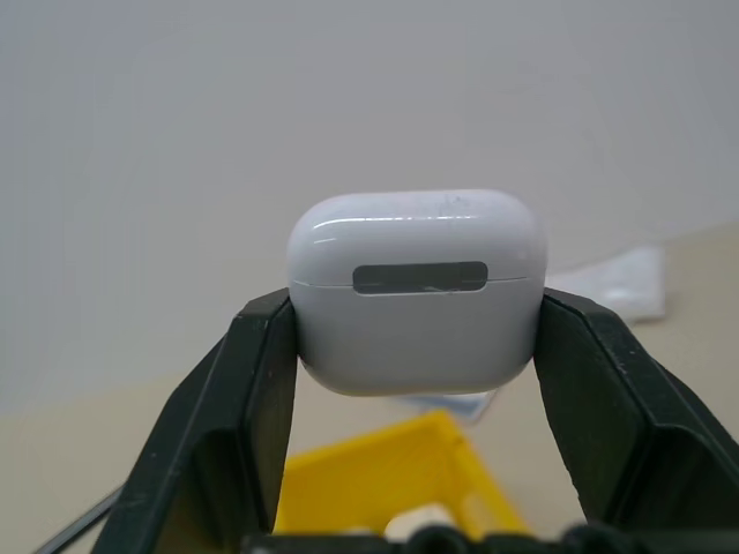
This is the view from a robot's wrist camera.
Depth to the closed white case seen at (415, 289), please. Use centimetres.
8.5 centimetres
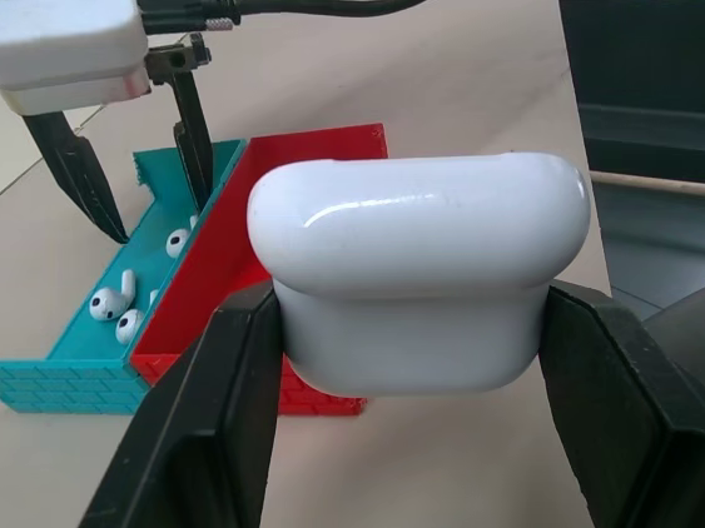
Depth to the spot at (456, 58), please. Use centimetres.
35.0 centimetres
